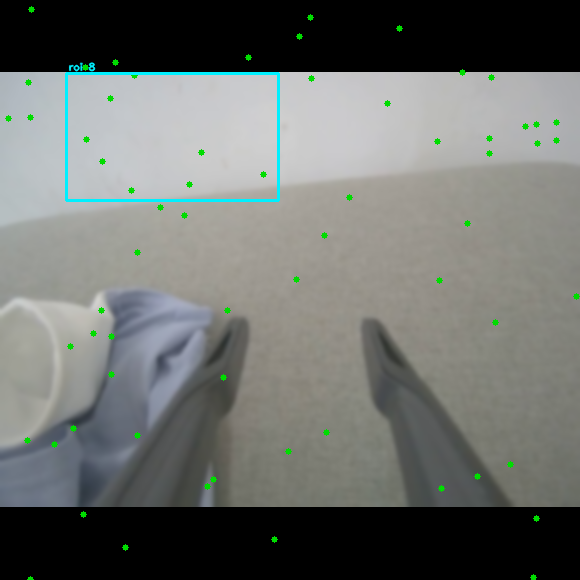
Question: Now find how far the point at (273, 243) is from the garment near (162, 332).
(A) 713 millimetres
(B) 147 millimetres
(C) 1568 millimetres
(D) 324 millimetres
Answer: B

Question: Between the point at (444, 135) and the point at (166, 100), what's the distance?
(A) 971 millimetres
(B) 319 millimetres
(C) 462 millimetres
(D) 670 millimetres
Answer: C

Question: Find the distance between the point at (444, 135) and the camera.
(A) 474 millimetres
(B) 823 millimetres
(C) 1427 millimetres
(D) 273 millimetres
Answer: A

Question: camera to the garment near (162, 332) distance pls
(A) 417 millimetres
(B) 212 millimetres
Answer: B

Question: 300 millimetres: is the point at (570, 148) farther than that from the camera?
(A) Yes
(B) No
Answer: A

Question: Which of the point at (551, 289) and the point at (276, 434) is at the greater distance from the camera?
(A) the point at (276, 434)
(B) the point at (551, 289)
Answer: B

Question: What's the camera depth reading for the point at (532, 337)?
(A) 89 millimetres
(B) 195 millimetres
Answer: B

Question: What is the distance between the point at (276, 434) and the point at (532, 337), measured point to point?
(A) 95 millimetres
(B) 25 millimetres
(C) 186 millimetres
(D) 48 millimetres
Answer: C

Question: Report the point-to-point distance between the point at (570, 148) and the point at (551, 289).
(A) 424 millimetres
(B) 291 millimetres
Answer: A

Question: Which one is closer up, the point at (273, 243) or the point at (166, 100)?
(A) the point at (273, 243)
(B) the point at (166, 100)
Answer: A

